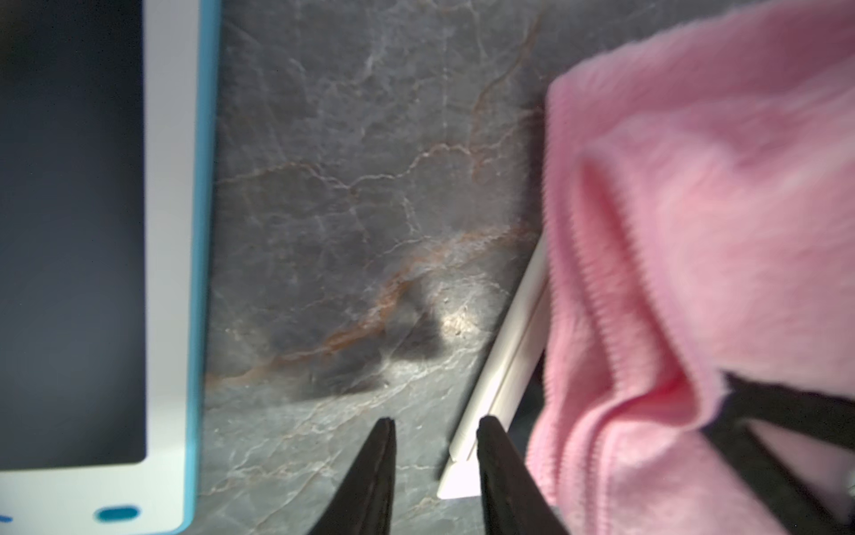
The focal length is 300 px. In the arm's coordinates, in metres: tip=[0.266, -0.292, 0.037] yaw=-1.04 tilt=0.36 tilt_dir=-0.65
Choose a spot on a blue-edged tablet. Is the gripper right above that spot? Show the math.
Blue-edged tablet: at (108, 67)
Spot straight below the gripper: (411, 389)
Gap right in the picture ≈ -0.063 m
Gap up in the picture ≈ 0.095 m
Picture right, in the arm's axes = (cos(yaw), sin(yaw)) = (cos(-1.04), sin(-1.04)) = (0.506, -0.862)
Picture up, in the arm's axes = (-sin(yaw), cos(yaw)) = (0.862, 0.506)
Move = gap right · picture right + gap up · picture up = -0.063 · (0.506, -0.862) + 0.095 · (0.862, 0.506) = (0.050, 0.102) m
Target = tip + move = (0.266, -0.292) + (0.050, 0.102) = (0.316, -0.190) m
Distance to move = √(0.050² + 0.102²) = 0.114 m
Lined up (within 0.02 m)? 0.114 ≥ 0.02, so no
